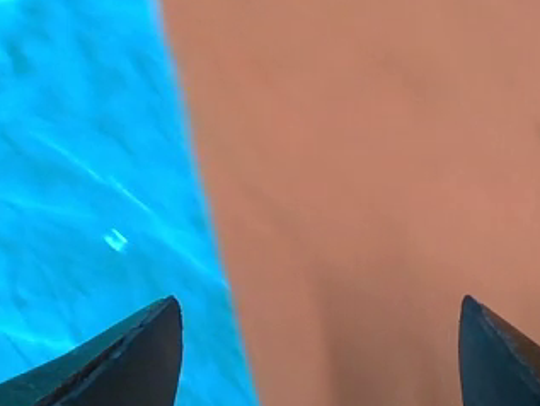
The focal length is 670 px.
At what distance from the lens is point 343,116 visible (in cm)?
21.8

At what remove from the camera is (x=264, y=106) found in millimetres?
222

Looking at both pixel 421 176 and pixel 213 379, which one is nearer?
pixel 421 176

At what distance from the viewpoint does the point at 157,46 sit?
22.5cm

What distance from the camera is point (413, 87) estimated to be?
0.212 m

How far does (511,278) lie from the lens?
0.716 feet

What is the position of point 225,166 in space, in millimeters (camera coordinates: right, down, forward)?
(-14, -12, 229)

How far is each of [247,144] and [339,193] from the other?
0.114 feet

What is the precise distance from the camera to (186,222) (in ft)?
0.775

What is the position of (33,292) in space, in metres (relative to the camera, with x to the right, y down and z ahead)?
(-0.086, 0.033, 0.253)

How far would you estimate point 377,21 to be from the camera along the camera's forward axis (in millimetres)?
210

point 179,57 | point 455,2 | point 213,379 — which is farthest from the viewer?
point 213,379

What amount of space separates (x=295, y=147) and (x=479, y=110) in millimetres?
61

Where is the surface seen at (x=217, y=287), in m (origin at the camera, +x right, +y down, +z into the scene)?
(-0.018, 0.030, 0.239)

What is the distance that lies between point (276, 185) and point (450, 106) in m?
0.063

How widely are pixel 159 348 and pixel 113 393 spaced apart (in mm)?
26

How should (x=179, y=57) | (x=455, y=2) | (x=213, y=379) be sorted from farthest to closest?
(x=213, y=379) > (x=179, y=57) > (x=455, y=2)

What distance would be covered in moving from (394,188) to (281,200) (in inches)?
1.50

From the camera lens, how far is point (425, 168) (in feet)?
0.710

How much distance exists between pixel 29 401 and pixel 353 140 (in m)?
0.148

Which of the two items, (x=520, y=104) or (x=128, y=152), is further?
(x=128, y=152)

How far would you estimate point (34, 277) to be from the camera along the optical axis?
0.252m
